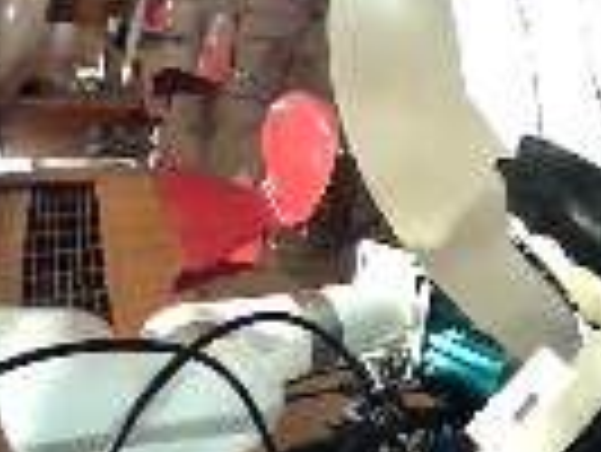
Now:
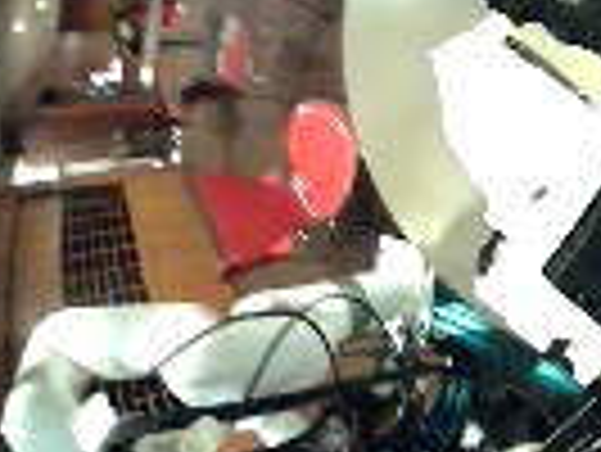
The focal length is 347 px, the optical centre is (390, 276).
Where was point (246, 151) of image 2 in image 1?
[221, 150]
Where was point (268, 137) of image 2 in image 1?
[245, 136]
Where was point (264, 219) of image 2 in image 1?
[229, 223]
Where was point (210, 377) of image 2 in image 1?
[60, 440]
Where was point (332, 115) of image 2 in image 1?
[312, 111]
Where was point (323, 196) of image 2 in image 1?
[294, 200]
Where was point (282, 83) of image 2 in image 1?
[264, 81]
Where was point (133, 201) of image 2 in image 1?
[103, 200]
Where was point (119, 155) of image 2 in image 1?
[94, 153]
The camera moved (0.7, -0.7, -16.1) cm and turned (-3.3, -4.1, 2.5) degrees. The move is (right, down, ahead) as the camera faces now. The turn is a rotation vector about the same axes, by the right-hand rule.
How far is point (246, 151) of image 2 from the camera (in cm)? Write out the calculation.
Same point in image 1: (221, 150)
Lens distortion: too large to triangulate
Estimated depth ≈ 282.6 cm
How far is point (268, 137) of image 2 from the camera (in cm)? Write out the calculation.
Same point in image 1: (245, 136)
Lens distortion: too large to triangulate
Estimated depth ≈ 249.8 cm
